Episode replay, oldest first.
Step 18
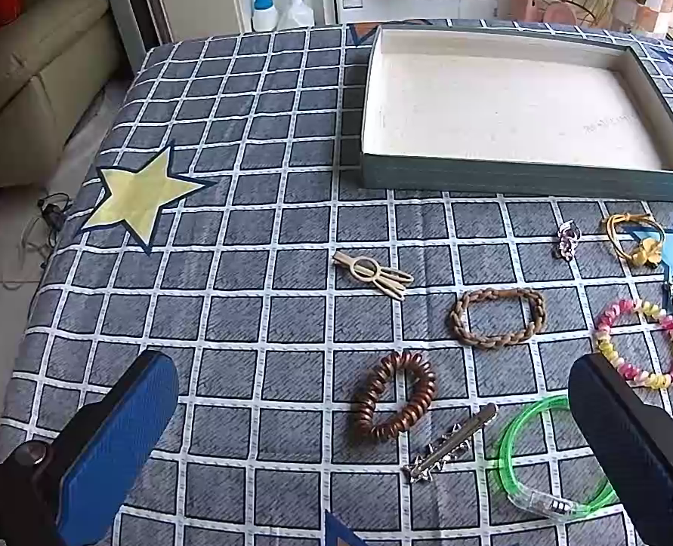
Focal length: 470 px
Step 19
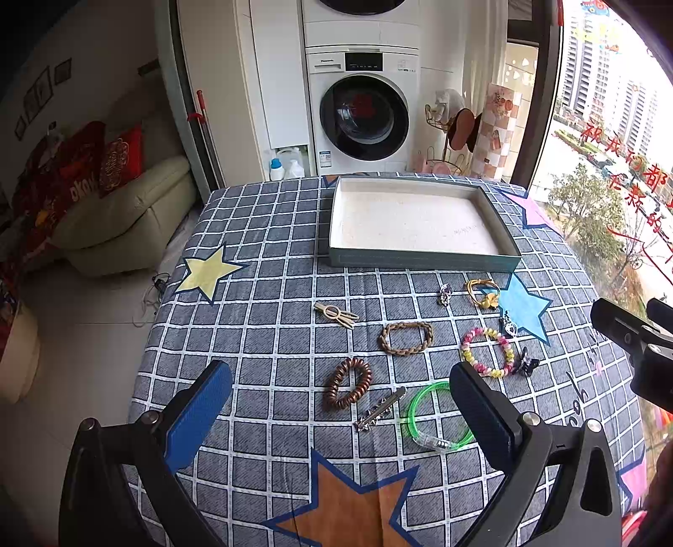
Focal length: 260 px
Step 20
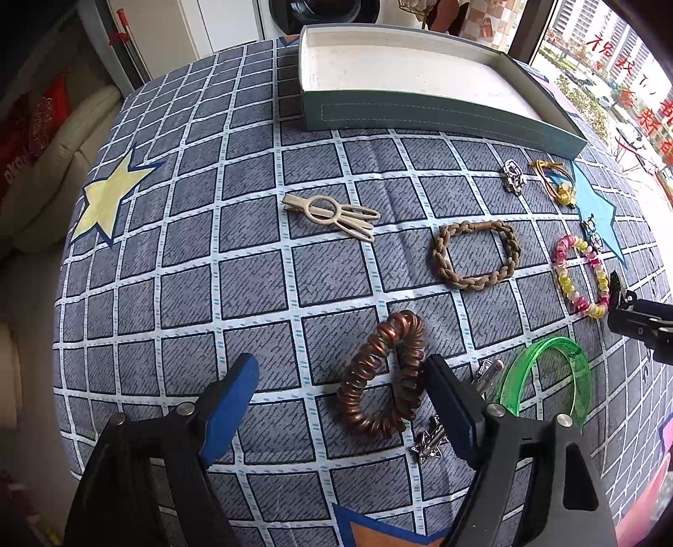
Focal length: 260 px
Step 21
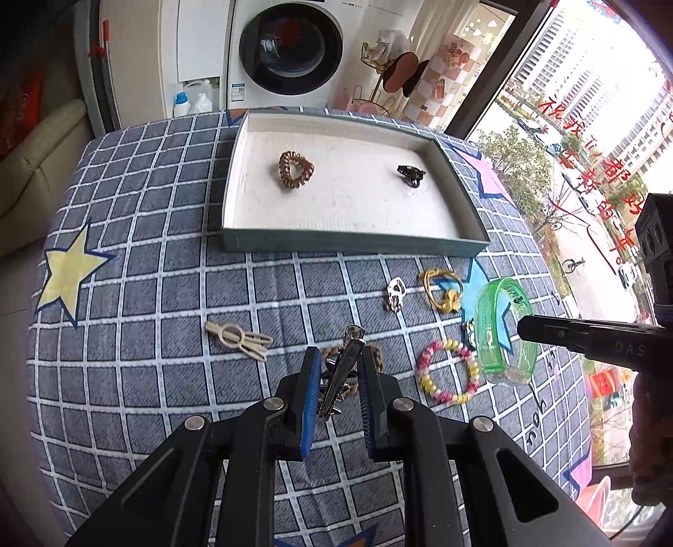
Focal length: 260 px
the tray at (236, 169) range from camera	24.4 centimeters
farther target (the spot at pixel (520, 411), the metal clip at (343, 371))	the spot at pixel (520, 411)
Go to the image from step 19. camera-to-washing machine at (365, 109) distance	110.0 centimeters
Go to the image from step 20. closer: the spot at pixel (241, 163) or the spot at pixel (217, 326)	the spot at pixel (217, 326)
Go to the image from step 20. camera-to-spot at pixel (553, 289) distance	13.2 centimeters
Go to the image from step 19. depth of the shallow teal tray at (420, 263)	34.4 centimeters
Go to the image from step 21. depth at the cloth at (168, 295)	19.0 centimeters
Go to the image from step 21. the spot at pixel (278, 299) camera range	21.5 centimeters
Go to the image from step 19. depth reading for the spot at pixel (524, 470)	4.3 centimeters
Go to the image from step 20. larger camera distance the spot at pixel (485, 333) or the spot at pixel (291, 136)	the spot at pixel (291, 136)
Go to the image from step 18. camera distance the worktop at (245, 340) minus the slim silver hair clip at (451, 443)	5.7 centimeters
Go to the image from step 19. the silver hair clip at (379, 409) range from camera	23.5 centimeters
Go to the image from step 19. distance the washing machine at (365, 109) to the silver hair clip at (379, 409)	134.9 centimeters
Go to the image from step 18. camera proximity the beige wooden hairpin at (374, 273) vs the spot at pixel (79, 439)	the spot at pixel (79, 439)
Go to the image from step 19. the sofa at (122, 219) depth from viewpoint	78.4 centimeters
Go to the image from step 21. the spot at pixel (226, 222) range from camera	20.4 centimeters
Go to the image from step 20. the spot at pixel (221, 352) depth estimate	12.3 centimeters
